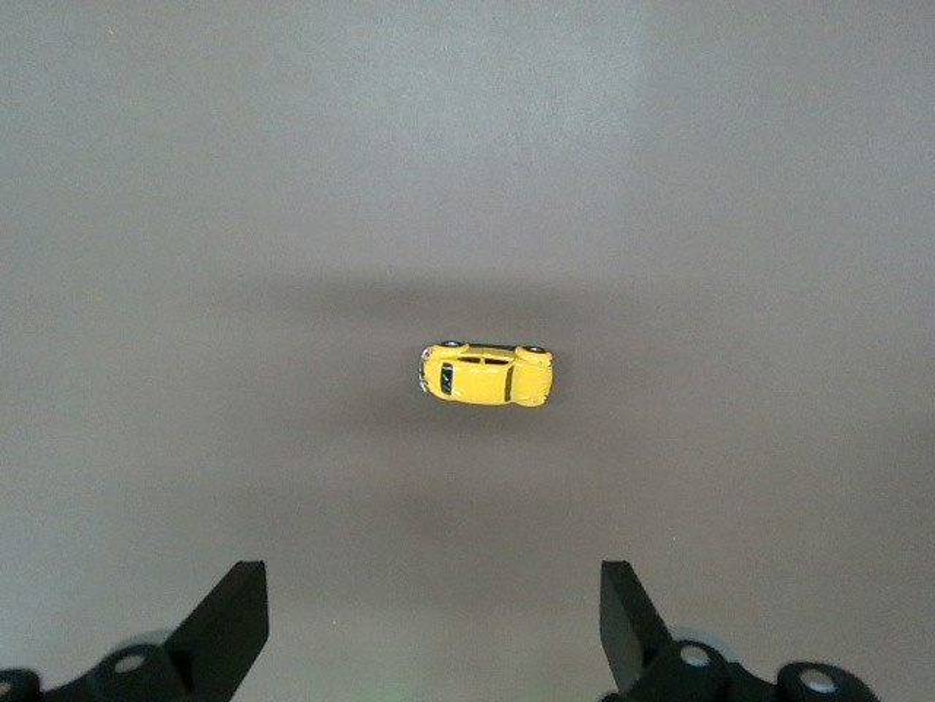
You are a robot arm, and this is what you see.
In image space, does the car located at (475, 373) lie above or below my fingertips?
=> Above.
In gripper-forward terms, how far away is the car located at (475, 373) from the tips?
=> 284 mm.
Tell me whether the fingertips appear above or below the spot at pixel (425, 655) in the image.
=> Above.
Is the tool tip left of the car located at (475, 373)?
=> Yes.
